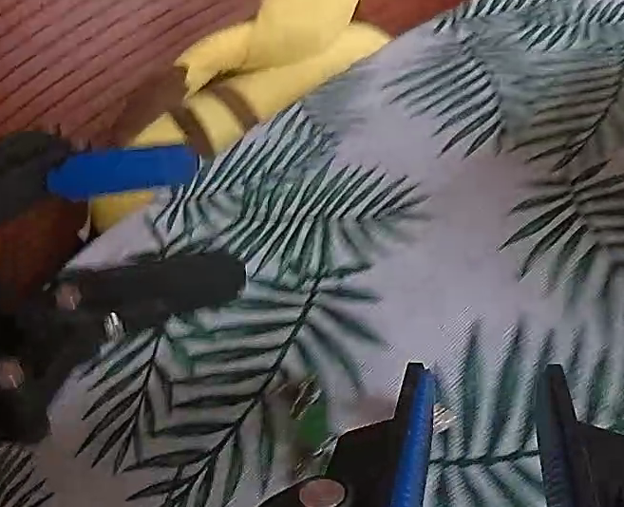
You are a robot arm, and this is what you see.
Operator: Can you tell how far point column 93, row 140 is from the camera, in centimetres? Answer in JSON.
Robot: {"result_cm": 80.0}
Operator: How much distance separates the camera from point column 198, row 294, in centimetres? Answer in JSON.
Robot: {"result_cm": 15.9}
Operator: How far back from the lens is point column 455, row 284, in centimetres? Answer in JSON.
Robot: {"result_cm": 20.2}
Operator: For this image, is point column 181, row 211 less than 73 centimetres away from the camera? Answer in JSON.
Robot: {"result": true}
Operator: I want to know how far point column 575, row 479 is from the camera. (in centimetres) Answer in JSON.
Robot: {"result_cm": 7.8}
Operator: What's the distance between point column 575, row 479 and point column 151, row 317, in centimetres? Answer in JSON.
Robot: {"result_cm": 10.9}
